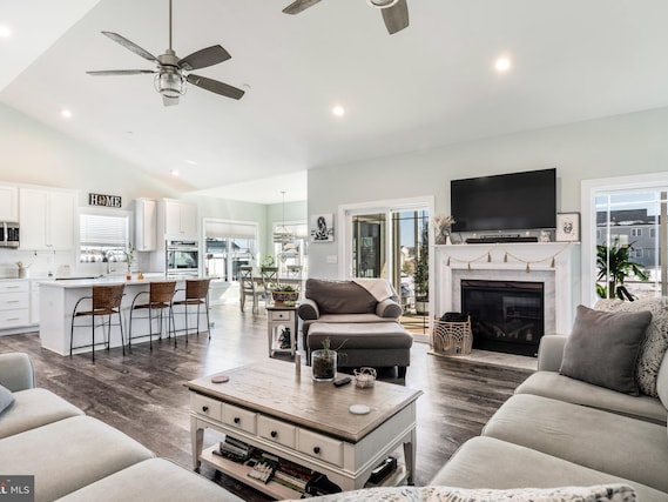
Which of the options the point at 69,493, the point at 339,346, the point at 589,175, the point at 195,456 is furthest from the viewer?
the point at 589,175

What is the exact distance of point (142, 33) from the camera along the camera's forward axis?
444 cm

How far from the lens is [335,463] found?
1.72 m

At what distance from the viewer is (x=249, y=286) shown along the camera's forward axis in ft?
28.2

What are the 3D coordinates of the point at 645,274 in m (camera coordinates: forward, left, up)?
(4.40, -3.38, -0.26)

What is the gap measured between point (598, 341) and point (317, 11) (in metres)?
3.39

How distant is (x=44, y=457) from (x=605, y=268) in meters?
5.22

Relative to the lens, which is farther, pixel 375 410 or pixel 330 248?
pixel 330 248

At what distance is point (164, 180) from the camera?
8.83 meters

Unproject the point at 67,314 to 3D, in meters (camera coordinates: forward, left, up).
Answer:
(4.94, 3.32, -0.79)

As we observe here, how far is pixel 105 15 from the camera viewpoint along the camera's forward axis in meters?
4.38

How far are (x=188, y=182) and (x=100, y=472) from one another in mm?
7989

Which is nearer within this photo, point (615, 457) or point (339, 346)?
point (615, 457)

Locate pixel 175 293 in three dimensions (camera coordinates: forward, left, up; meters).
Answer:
(6.11, 2.43, -0.65)

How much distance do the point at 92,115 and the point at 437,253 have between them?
5.90 m

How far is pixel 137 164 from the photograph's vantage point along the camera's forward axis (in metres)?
8.21

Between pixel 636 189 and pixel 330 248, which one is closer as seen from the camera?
pixel 636 189

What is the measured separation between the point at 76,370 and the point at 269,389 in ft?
10.3

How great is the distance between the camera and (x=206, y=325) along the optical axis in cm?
654

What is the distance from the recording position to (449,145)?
17.9ft

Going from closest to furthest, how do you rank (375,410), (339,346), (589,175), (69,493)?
1. (69,493)
2. (375,410)
3. (339,346)
4. (589,175)

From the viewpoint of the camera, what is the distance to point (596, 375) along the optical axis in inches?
85.9

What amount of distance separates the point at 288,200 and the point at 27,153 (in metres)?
5.72
